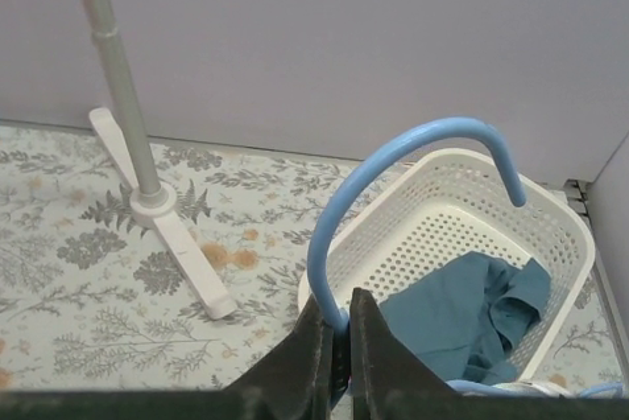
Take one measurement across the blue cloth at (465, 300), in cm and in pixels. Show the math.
Actual span ≈ 14.5 cm
Edges: (454, 378), (472, 252)
Span in pixels = √((472 − 454)² + (378 − 252)²) = 127 px
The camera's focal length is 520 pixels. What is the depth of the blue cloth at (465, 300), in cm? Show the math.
Distance = focal length × actual span / span in pixels = 520 × 14.5 / 127 = 59.4 cm
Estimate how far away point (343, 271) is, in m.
0.60
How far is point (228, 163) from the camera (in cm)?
72.6
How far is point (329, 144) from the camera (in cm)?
76.9
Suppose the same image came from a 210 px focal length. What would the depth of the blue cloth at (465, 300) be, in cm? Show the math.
Distance = focal length × actual span / span in pixels = 210 × 14.5 / 127 = 24.0 cm
